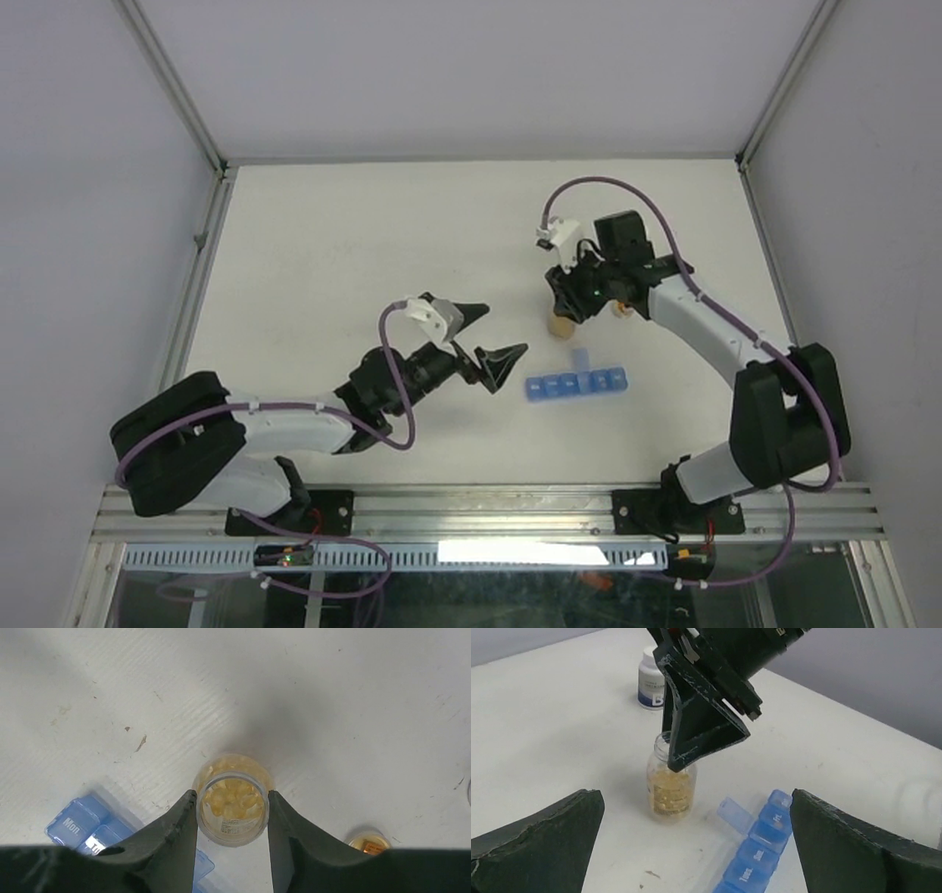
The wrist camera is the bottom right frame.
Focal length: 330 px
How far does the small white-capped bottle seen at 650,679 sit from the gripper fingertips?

36.4 cm

